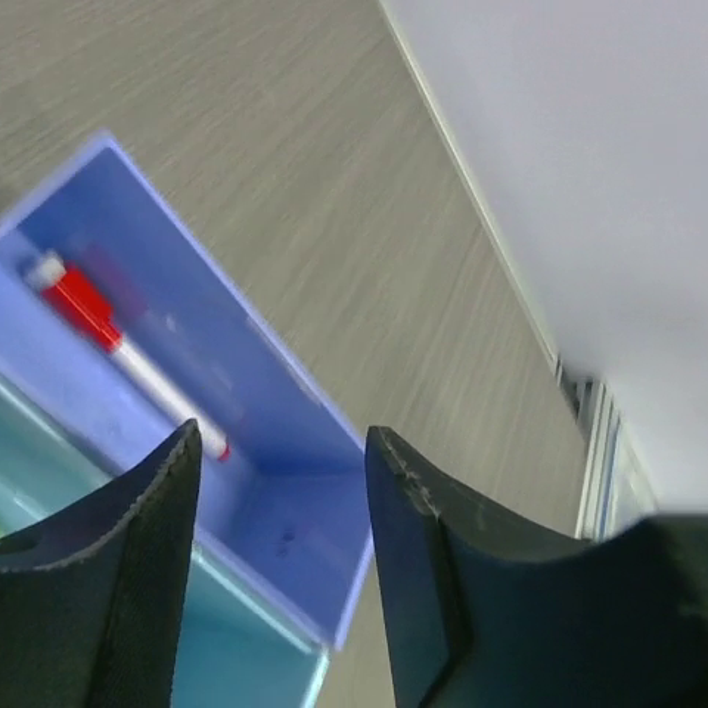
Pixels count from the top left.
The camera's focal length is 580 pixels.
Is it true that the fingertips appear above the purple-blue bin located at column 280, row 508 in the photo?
Yes.

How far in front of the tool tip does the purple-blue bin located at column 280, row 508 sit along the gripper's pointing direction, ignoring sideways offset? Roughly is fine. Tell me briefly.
3 cm forward.

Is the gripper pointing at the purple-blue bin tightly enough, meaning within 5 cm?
no

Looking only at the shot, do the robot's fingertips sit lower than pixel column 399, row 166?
Yes.

